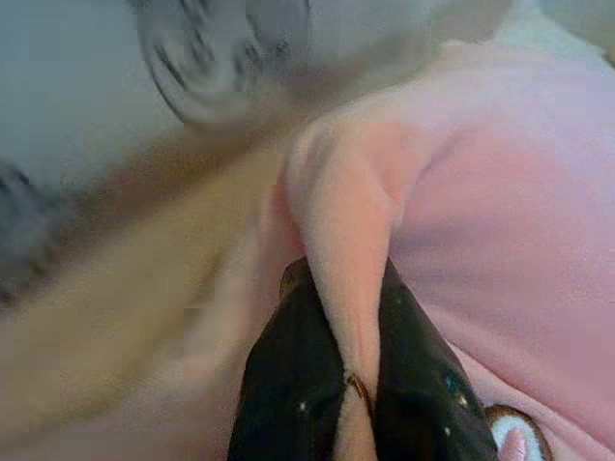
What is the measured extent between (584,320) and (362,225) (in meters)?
0.072

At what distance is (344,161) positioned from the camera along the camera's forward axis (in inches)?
3.48

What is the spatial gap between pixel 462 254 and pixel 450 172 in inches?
0.92

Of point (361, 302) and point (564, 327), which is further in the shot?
point (564, 327)

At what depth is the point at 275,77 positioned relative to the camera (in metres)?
0.184

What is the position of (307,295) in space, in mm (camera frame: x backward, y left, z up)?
(-67, 0, -11)

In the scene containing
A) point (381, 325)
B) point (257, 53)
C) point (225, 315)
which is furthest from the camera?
point (257, 53)

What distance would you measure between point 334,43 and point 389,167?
144 millimetres

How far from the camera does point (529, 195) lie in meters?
0.110

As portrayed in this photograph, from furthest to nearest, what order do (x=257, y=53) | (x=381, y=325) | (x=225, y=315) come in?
(x=257, y=53) → (x=225, y=315) → (x=381, y=325)

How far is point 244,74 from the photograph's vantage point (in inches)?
6.42

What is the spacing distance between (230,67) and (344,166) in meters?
0.092

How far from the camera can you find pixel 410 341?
6.1cm

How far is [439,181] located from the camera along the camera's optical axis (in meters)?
0.106

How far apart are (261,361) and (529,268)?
3.07 inches

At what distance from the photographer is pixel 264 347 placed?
6.3 centimetres

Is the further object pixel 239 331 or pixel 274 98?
pixel 274 98

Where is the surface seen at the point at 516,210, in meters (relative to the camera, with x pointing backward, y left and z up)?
(-0.108, -0.058, 0.006)

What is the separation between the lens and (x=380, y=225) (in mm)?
76

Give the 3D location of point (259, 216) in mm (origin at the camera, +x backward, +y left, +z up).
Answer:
(-132, 16, 5)

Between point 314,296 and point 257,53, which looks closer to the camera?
point 314,296

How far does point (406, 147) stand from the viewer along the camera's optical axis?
0.102 m

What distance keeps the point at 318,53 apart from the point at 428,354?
182 mm
